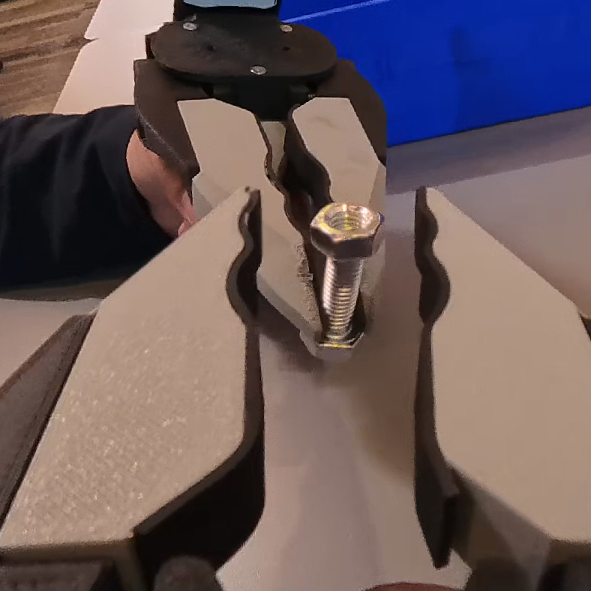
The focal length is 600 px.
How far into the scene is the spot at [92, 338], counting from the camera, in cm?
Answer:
approximately 9.2 cm
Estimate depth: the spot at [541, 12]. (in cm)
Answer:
approximately 32.4 cm
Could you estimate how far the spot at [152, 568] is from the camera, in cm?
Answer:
approximately 6.8 cm
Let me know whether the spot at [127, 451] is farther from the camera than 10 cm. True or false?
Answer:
false
